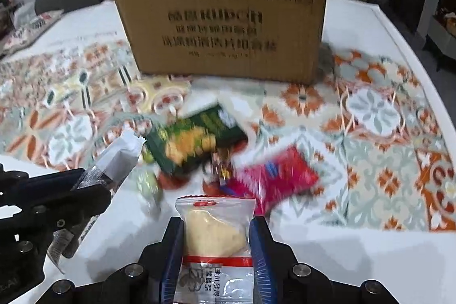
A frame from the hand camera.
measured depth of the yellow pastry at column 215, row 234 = 118 mm
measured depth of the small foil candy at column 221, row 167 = 208 mm
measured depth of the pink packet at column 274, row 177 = 186 mm
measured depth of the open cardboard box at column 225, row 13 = 224 mm
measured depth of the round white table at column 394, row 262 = 155 mm
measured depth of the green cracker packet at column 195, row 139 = 222 mm
